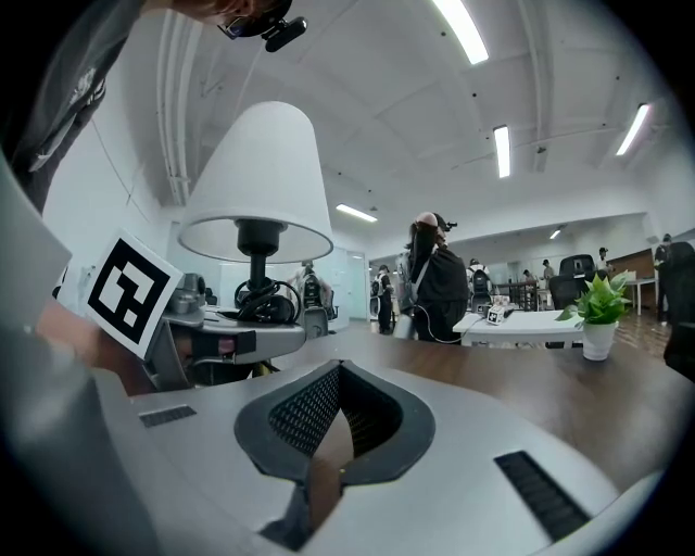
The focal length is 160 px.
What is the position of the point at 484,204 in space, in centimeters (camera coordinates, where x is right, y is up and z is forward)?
(331.0, 174.1, 301.3)

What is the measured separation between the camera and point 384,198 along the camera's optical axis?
439.1cm

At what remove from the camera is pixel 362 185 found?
384.3 cm

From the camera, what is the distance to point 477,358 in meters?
0.414

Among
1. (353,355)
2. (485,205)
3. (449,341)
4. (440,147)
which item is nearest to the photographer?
(353,355)

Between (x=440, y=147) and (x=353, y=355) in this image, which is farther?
(x=440, y=147)

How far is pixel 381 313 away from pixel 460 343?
9.573 feet

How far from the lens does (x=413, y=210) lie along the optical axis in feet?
14.101

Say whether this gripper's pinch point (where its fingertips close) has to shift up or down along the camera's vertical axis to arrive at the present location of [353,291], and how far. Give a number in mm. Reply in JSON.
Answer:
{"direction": "down", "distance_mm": 378}

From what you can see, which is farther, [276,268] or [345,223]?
[345,223]

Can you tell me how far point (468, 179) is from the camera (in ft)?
10.212

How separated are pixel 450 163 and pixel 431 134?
3.141 feet

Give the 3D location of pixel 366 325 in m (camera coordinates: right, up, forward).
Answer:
(0.605, -1.390, 4.652)

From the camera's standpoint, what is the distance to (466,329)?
754 mm

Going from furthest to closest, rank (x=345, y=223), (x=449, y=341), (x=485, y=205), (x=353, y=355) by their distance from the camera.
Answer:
(x=345, y=223) > (x=485, y=205) > (x=449, y=341) > (x=353, y=355)

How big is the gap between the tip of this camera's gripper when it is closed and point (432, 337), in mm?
1039

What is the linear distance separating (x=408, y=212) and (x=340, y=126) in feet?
9.880

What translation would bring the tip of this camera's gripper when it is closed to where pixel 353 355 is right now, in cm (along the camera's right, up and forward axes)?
(3.5, -23.4, 46.3)

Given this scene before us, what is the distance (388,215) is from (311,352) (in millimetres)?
5036

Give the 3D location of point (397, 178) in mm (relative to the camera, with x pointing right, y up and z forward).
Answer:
(1272, 2418, 3538)

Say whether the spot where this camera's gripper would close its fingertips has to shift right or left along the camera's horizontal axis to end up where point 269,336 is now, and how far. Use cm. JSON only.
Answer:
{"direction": "left", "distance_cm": 6.4}

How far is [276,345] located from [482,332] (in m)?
0.975

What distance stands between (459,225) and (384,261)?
2.517 m

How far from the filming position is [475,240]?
3.391 m

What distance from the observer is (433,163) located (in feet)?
9.486

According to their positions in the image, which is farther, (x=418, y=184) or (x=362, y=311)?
(x=362, y=311)

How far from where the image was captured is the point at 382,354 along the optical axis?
57.0cm
